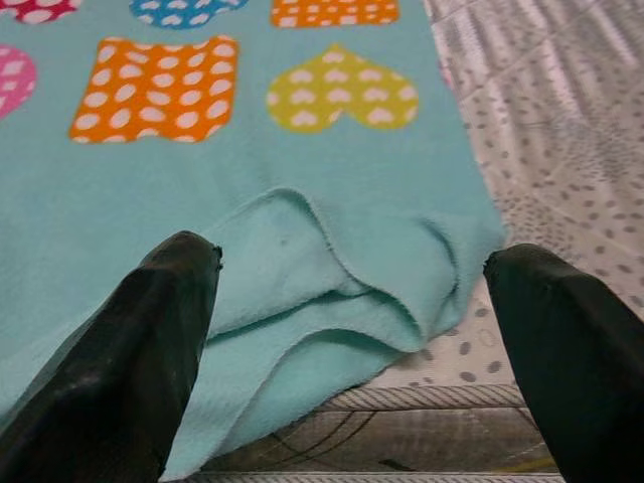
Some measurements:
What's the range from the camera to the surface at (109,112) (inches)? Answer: 13.2 in.
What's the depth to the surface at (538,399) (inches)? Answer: 3.2 in.
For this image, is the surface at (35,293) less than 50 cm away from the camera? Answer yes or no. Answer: Yes.
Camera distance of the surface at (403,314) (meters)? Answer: 0.218 m.
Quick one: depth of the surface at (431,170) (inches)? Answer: 11.8 in.
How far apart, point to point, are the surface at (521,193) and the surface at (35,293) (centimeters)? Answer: 32.4 cm.
